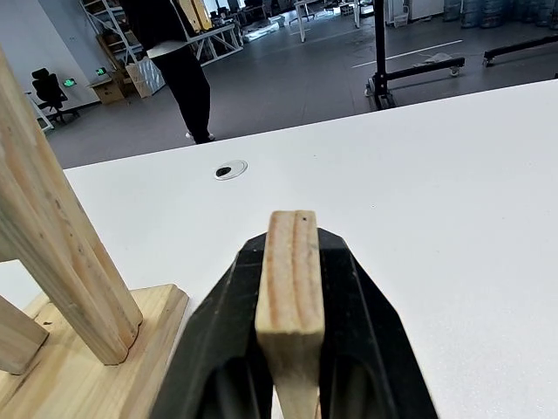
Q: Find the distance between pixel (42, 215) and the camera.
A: I'd estimate 145 millimetres.
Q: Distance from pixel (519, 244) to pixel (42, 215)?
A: Looks like 333 millimetres.
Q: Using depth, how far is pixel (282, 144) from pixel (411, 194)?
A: roughly 245 millimetres
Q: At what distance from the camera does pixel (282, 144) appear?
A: 458 millimetres or so.
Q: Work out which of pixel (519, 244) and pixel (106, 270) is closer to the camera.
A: It's pixel (106, 270).
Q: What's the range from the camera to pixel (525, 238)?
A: The depth is 218 millimetres.
